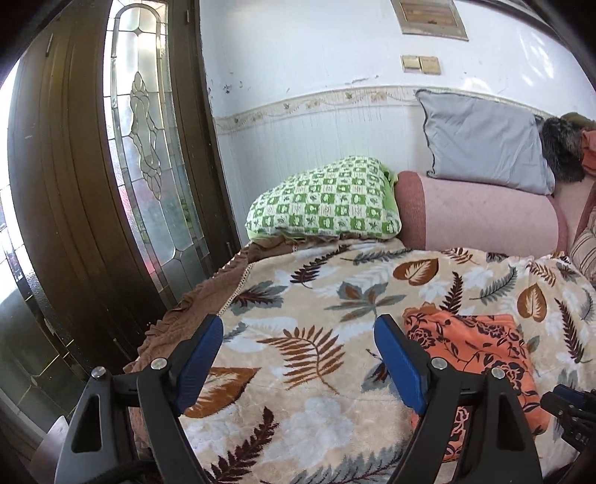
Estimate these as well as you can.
(1) which is deeper pixel 240,170 or the green checked pillow at 328,201
Solution: Pixel 240,170
(2) How far is the orange floral garment at 480,357 from where the picture was taken?
Solution: About 9.4 inches
(3) What distance is there between pixel 240,170 and the pink bolster at 480,216?
Solution: About 45.1 inches
(4) Quick one: depth of the pink bolster at 480,216?
Solution: About 22.6 inches
(5) I need to know which of the bare blanket at 317,420 and pixel 300,171 is farther from the camera.
Solution: Pixel 300,171
(6) Need depth of pixel 242,102 from the camera.
Solution: About 38.1 inches
(7) How much farther from the camera is pixel 221,121 than pixel 284,191?
Solution: About 9.6 inches
